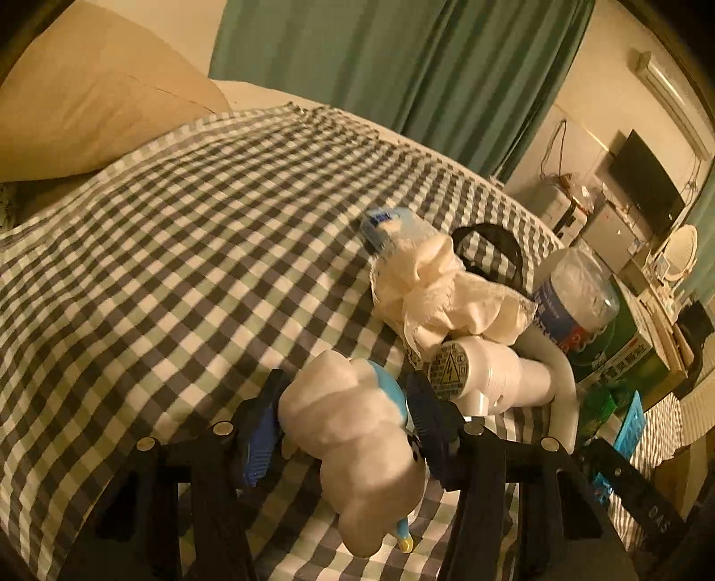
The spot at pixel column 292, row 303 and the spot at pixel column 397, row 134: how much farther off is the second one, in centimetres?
24.8 cm behind.

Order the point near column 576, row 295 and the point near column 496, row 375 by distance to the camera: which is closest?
That's the point near column 496, row 375.

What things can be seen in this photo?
A white plush toy, checked bedding, a hair dryer, a cream lacy cloth, a clear plastic container, a pillow, green curtains and a dark screen.

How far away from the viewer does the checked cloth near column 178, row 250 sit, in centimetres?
It's 14.8 cm away.

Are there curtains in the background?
Yes, green ones.

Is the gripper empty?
No, it's holding something.

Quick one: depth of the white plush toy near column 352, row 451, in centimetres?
Looks like 7.3 cm.

